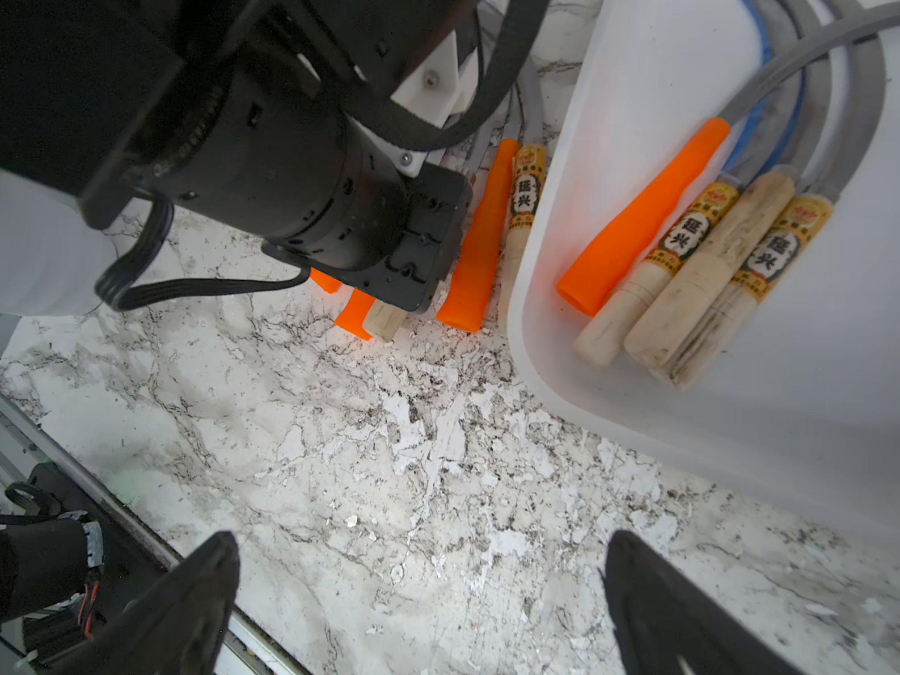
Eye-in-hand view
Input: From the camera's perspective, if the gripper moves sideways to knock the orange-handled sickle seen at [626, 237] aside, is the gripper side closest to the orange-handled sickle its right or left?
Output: Right.
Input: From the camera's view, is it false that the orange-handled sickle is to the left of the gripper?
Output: Yes.
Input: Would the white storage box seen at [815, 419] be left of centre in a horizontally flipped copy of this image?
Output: Yes.
